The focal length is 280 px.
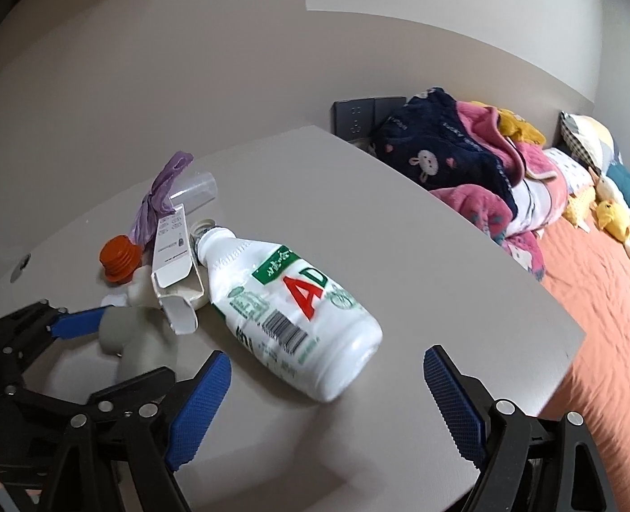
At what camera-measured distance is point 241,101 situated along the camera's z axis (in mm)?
373

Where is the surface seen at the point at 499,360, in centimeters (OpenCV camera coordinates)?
(12.1, 6.7, 14.3)

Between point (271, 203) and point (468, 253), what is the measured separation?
0.195 m

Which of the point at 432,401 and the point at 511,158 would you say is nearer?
the point at 432,401

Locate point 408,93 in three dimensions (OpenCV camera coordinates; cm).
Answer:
(19.2, -35.1, 49.1)

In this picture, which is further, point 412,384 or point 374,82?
point 374,82

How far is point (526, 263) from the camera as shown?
1.411 feet

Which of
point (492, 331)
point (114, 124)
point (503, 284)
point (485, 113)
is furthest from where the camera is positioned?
point (485, 113)

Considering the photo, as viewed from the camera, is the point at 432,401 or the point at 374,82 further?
the point at 374,82

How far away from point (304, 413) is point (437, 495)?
0.090 m

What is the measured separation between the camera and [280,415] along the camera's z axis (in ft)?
0.443

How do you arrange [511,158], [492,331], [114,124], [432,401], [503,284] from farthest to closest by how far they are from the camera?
[511,158]
[114,124]
[503,284]
[492,331]
[432,401]

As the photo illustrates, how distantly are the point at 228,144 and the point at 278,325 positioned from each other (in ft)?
1.212

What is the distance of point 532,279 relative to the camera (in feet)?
0.612

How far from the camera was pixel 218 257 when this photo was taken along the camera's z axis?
172 millimetres

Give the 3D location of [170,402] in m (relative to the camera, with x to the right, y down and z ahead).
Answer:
(-0.048, 0.047, 0.073)

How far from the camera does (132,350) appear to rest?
0.440ft

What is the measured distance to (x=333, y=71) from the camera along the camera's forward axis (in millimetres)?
401

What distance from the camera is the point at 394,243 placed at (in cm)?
22.4

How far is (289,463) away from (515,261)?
237 millimetres

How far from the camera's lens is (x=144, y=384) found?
111 mm

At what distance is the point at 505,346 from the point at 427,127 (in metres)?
0.392

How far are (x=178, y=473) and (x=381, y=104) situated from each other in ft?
1.965
